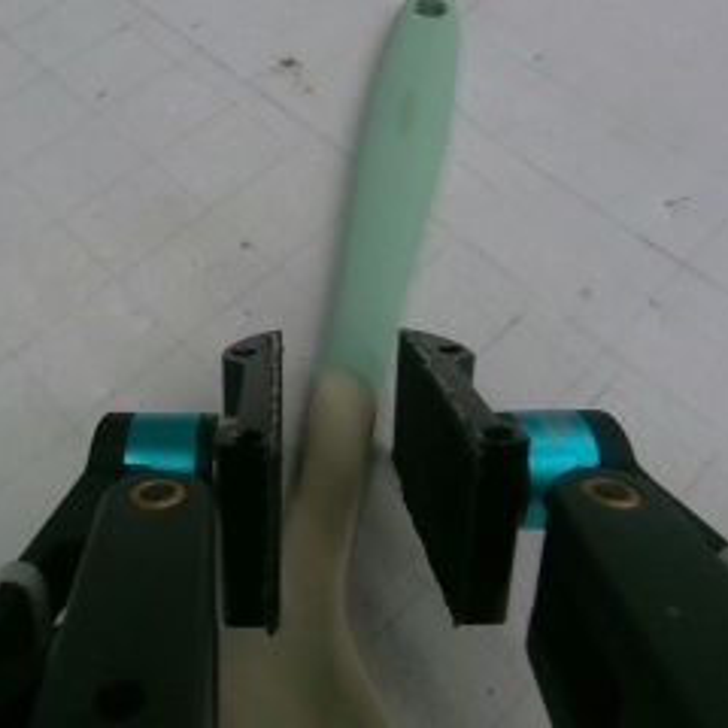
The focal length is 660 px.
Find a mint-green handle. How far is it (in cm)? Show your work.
Location: (414, 83)
Opposite edges: (353, 185), (428, 199)
Size in the image = √((428 − 353)² + (199 − 185)²) = 76 px
Actual size ≈ 1.5 cm
Distance from the camera = focal length × actual size / size in the image = 660 × 1.5 / 76 = 13.0 cm
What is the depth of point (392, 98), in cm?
14.2
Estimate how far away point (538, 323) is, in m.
0.116
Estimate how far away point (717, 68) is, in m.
0.145
